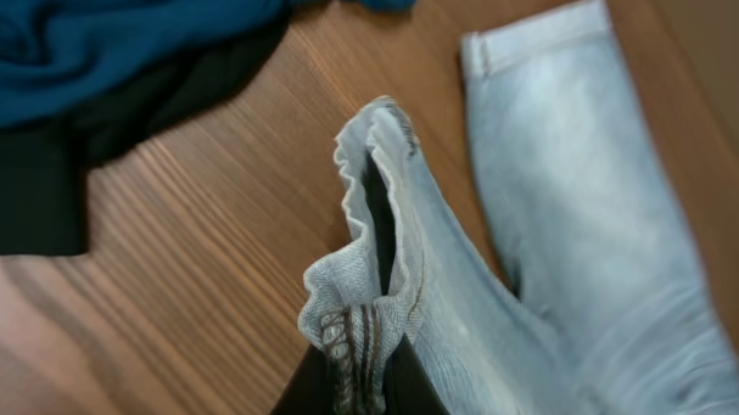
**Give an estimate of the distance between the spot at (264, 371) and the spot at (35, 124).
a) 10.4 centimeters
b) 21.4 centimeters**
b)

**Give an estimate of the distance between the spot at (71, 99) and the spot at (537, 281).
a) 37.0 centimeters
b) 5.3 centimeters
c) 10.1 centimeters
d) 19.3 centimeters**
a)

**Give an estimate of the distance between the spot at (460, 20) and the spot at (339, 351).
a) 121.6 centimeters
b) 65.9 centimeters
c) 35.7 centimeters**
c)

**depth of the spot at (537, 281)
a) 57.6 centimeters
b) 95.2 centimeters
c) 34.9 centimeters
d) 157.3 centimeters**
c)

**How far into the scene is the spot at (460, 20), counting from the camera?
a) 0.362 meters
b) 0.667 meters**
a)

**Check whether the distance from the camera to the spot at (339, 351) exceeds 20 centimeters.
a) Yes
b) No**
b)

